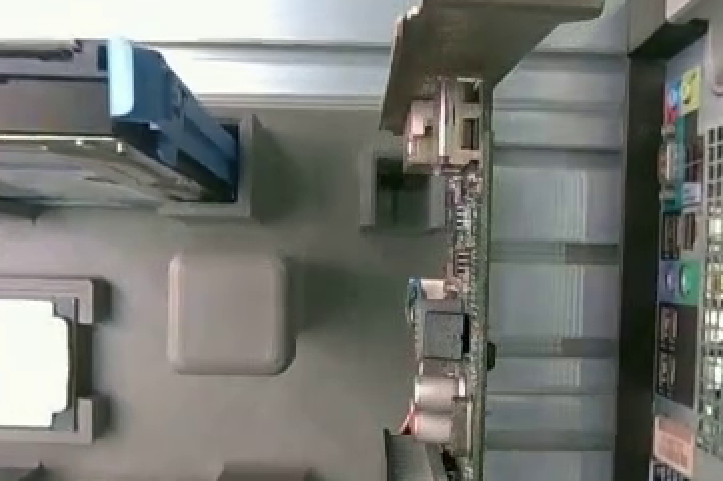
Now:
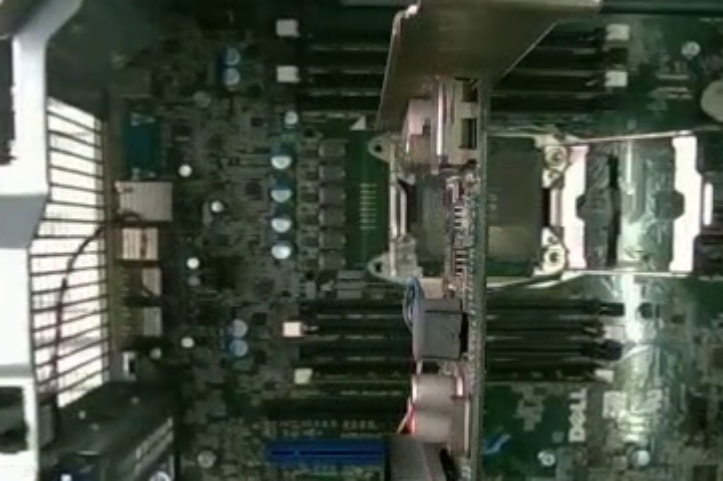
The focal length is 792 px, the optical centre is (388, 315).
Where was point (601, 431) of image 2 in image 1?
out of view
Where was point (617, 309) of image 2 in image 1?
out of view
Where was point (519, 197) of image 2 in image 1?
out of view
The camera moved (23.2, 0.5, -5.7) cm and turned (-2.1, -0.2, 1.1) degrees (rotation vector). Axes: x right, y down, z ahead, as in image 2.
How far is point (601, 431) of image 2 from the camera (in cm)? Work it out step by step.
Same point in image 1: out of view, so can't triangulate
Estimated depth ~ 38.2 cm
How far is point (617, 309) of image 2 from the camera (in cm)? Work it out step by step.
Same point in image 1: out of view, so can't triangulate
Estimated depth ~ 37.5 cm
